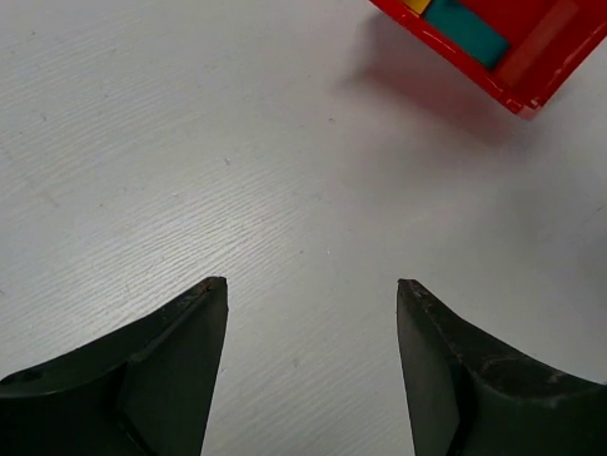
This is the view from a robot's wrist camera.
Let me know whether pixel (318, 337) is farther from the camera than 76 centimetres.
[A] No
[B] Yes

[A] No

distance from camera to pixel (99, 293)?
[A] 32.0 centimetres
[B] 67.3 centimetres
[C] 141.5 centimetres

[A] 32.0 centimetres

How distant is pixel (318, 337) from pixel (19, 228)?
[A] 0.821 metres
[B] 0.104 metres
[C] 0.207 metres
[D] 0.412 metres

[C] 0.207 metres

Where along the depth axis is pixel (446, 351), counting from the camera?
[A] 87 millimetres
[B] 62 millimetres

[A] 87 millimetres

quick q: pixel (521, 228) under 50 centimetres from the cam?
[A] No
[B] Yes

[B] Yes

